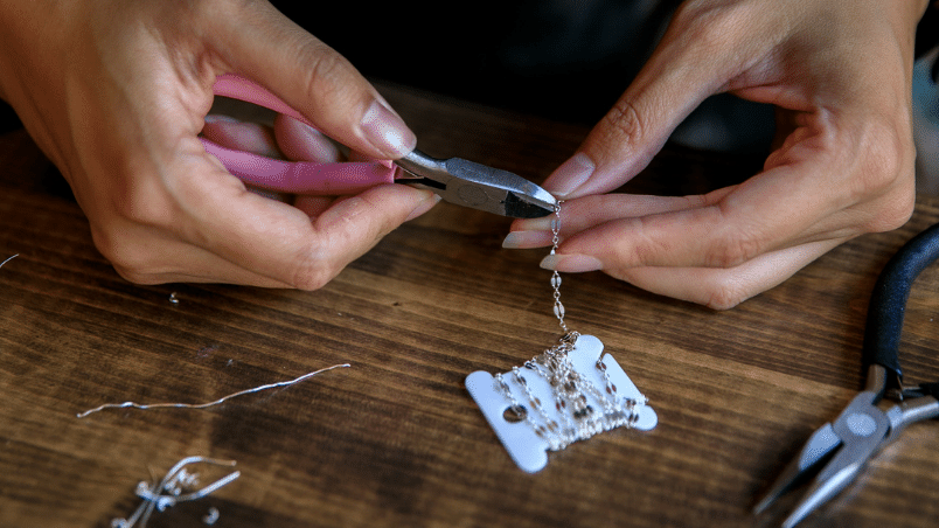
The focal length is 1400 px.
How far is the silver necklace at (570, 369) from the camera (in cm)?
37.9
